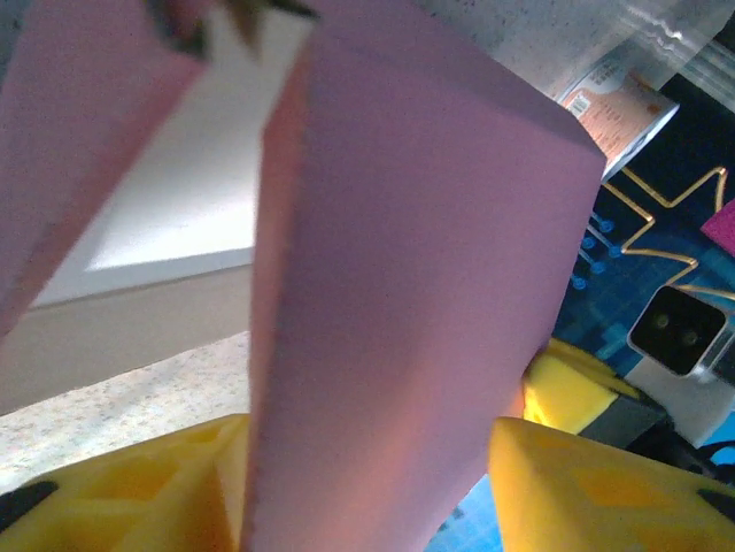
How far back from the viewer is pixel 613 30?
0.977ft

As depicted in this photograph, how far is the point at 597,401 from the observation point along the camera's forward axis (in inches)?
7.59

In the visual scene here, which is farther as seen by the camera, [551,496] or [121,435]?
[121,435]

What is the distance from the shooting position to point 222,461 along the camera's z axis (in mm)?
76

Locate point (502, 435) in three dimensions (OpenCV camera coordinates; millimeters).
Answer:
(26, 31, 87)

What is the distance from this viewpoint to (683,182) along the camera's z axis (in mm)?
675

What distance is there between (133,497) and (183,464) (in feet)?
0.033

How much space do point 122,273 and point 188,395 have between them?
149 millimetres

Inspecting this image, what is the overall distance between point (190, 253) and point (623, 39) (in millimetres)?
344

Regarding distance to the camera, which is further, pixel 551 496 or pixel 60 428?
pixel 60 428

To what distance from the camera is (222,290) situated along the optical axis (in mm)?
202

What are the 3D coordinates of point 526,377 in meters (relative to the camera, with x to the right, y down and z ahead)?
(0.072, 0.047, 0.203)

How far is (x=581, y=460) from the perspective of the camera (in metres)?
0.070

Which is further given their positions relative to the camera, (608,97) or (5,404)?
(608,97)

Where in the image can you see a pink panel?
[425, 253]

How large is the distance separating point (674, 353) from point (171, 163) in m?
0.257

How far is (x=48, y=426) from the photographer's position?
18.7 centimetres

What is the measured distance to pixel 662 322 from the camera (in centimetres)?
24.9
